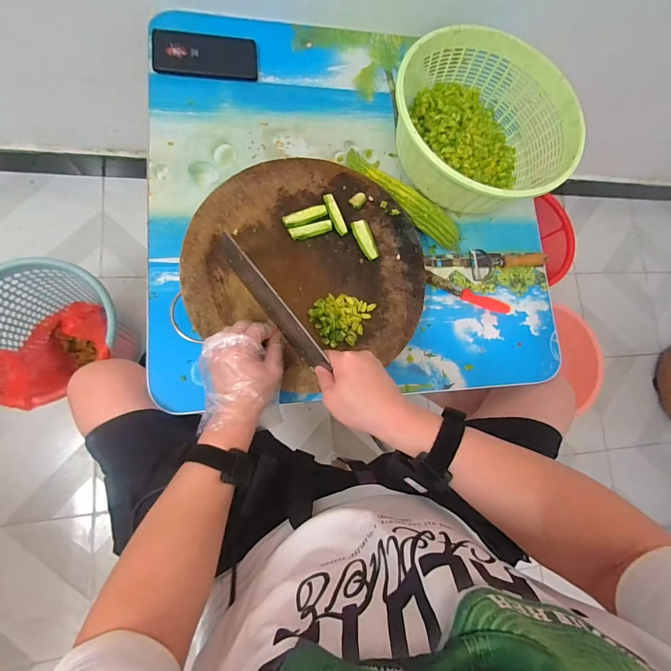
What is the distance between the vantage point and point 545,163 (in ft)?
1.91

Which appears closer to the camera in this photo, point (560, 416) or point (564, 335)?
point (560, 416)

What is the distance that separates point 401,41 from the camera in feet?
2.15

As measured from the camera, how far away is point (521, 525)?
1.002 feet

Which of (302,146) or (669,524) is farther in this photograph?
(669,524)

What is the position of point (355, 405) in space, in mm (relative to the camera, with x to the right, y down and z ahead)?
(20, 71, 358)

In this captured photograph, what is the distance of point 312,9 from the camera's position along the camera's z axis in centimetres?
59.8

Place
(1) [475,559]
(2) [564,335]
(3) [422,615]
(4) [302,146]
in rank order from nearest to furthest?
(3) [422,615] → (1) [475,559] → (4) [302,146] → (2) [564,335]

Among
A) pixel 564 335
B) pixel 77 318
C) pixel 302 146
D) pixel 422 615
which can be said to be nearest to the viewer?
pixel 422 615

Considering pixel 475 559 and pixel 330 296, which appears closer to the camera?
pixel 475 559

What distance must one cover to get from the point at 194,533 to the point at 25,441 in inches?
33.10

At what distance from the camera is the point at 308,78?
1.993 ft

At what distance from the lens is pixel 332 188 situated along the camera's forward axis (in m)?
0.53

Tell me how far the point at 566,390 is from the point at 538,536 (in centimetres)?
38.8

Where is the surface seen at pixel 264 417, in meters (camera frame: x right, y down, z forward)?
(-0.190, 0.219, 0.949)

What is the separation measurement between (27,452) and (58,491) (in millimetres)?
121

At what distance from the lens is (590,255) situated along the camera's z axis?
4.004ft

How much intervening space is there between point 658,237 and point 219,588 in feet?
5.17

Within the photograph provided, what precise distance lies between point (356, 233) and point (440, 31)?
0.33 m

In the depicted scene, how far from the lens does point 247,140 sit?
0.57 metres

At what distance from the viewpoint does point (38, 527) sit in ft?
2.83

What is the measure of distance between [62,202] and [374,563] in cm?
119.3

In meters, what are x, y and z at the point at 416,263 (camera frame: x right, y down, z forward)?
(0.122, -0.109, 0.538)
